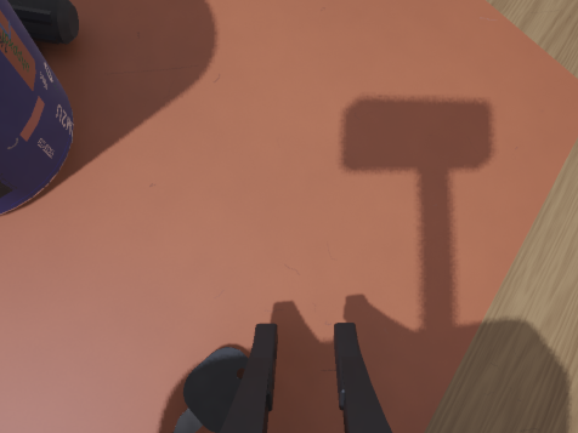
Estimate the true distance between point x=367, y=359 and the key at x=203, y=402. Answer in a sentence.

Point x=367, y=359 and the key at x=203, y=402 sit about 6.7 centimeters from each other.

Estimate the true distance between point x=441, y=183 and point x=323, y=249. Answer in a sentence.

Point x=441, y=183 and point x=323, y=249 sit about 7.0 centimeters from each other.

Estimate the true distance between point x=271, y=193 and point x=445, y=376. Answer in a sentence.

Point x=271, y=193 and point x=445, y=376 sit about 11.1 centimeters from each other.

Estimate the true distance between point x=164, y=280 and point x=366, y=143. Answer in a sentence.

Point x=164, y=280 and point x=366, y=143 sit about 10.9 centimeters from each other.

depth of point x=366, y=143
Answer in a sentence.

Seen from the camera, point x=366, y=143 lies at a depth of 19.3 centimeters.

